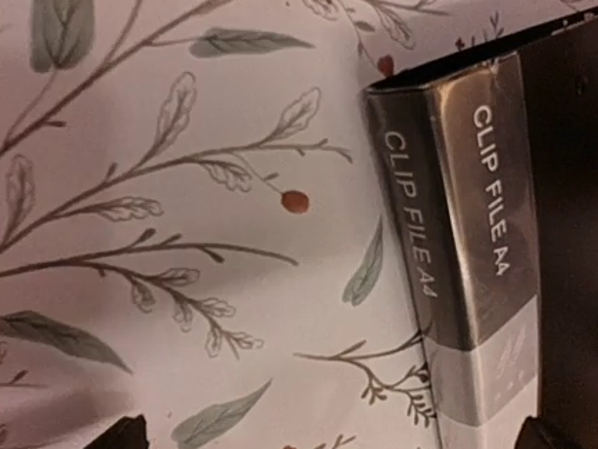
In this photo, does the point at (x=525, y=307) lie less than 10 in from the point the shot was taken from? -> Yes.
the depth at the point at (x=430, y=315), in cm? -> Approximately 14.1 cm.
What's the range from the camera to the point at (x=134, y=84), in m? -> Approximately 0.089 m.
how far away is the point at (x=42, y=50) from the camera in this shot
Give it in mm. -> Approximately 78 mm.
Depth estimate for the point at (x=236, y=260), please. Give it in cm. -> Approximately 11.2 cm.
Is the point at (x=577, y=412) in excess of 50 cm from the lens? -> No.
